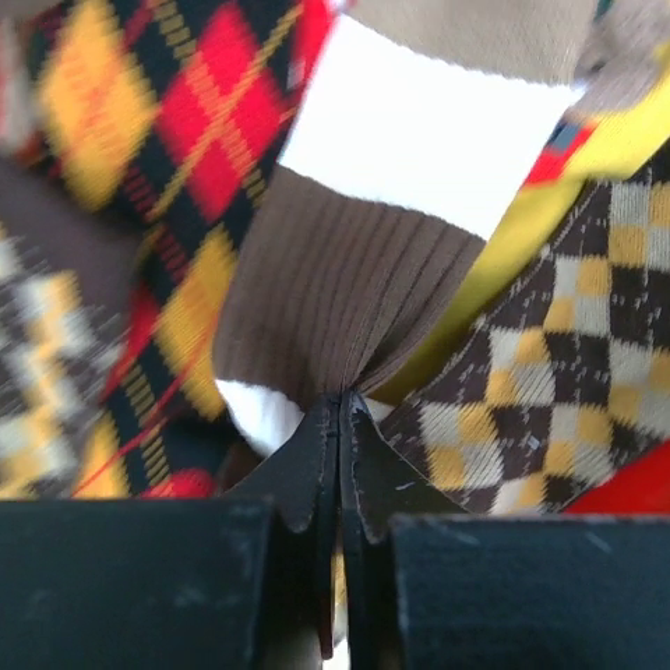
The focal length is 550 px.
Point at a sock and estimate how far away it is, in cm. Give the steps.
Location: (436, 101)
Opposite edges: (289, 139), (475, 256)
Span in pixels = sqrt((475 - 289)**2 + (256 - 139)**2) = 220 px
Physical span ~ 5.8 cm
Distance = focal length * physical span / span in pixels = 550 * 5.8 / 220 = 14.5 cm
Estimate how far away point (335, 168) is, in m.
0.143
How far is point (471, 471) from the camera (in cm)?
16.6
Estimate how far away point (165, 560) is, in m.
0.032
